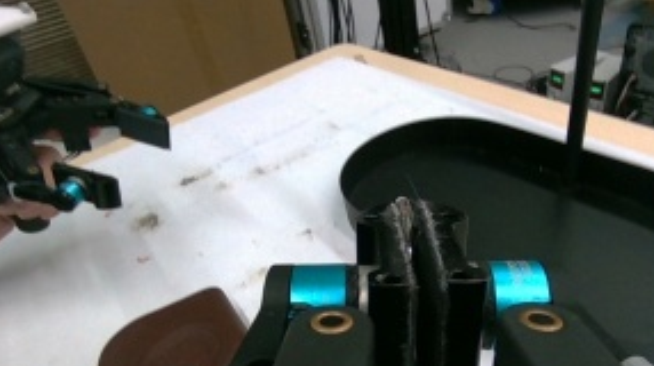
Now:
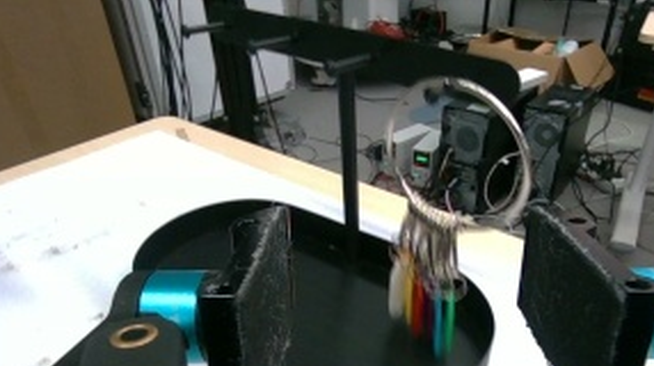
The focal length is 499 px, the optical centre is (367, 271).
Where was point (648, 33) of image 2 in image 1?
out of view
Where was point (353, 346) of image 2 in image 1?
[579, 274]
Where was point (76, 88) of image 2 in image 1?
[245, 30]
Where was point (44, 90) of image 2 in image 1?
[218, 34]
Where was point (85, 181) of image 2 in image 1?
[278, 107]
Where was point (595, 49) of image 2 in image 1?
out of view
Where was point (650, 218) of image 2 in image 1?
out of view
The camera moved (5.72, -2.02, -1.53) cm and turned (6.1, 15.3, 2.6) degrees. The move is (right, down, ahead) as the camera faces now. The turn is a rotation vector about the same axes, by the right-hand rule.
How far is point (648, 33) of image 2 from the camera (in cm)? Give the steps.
Match in image 1: out of view, so can't triangulate
Depth ≈ 113.1 cm
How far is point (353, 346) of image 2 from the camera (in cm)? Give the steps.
Match in image 1: (579, 274)
Lens distortion: small
Corrected for the turn = (579, 274) rotated by (-6.1, -15.3, -2.6) degrees = (436, 319)
Disparity in x = 436 − 353 = 83 px
Pixels from centre = 436 − 367 = 69 px
Depth = (focal length × move right − pixels from centre × move ahead) ÷ disparity = (499 × 5.72 − 69 × (-1.53)) ÷ 83 = (2854.28 − (-105.57)) ÷ 83 = 2959.85 ÷ 83 = 35.7 cm
